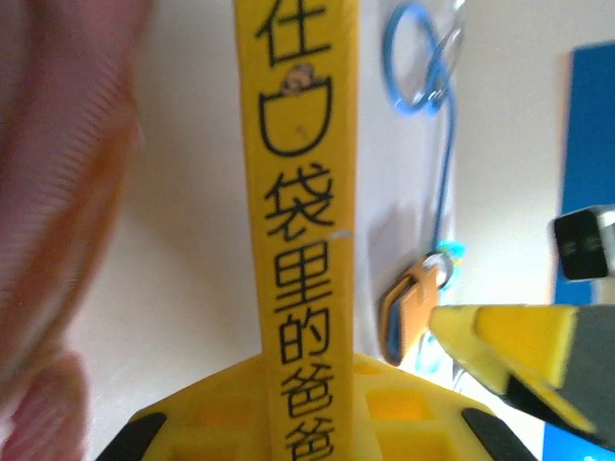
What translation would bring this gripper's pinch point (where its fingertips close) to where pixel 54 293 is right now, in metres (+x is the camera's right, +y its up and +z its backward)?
(-0.093, 0.011, -0.040)

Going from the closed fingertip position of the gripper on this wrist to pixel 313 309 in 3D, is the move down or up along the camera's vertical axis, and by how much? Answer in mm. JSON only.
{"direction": "up", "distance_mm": 23}

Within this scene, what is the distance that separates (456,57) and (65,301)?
1.753 ft

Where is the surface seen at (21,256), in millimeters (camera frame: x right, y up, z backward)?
(-96, -10, -125)

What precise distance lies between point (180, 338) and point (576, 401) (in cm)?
17.0

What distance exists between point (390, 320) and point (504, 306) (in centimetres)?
19.1

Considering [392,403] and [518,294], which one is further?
[518,294]

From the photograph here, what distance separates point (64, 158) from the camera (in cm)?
13.3

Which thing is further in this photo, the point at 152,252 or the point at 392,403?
the point at 152,252

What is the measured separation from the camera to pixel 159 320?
0.168m

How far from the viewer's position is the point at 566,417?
16.2cm

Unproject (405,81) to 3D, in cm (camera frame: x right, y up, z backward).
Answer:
(9.7, 14.6, -37.3)

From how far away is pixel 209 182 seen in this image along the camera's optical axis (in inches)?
7.37

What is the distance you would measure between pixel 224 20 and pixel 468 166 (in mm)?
494

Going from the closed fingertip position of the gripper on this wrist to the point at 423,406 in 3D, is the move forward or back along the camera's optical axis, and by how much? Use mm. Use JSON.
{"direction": "back", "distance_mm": 24}

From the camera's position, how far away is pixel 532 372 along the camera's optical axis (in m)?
0.155

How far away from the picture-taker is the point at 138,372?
16.2cm

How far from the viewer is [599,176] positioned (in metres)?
0.500

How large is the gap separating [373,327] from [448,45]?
0.360 metres

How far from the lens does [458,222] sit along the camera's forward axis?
24.04 inches

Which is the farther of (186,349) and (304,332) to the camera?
(186,349)

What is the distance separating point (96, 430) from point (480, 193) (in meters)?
0.577

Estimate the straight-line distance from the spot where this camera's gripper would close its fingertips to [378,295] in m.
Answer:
0.270

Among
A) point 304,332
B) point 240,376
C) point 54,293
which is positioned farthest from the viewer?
point 54,293

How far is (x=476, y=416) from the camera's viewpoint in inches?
2.42

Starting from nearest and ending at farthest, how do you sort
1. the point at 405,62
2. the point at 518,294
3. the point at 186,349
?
1. the point at 186,349
2. the point at 405,62
3. the point at 518,294

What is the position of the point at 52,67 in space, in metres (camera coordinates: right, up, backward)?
(-0.088, 0.055, -0.129)
